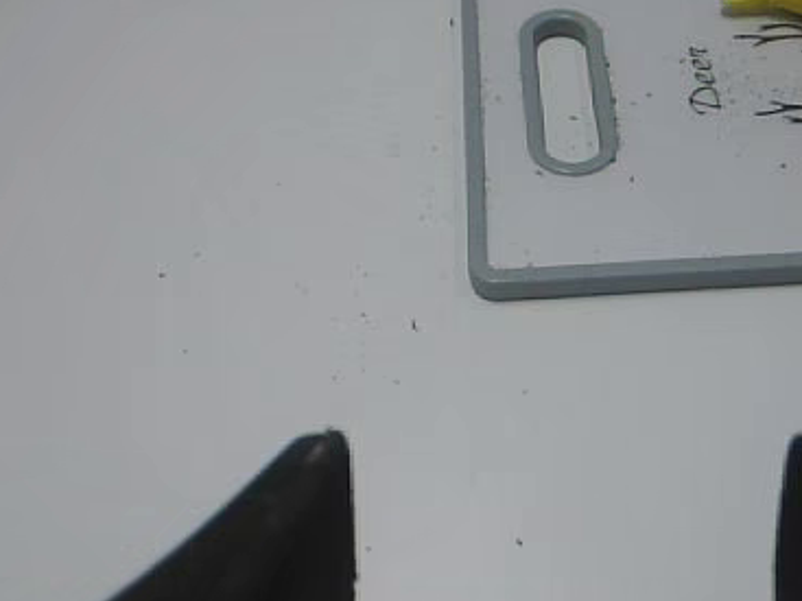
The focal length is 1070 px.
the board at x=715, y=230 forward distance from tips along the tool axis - 31 cm.
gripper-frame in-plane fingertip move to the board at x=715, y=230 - Right 6 cm / down 8 cm.
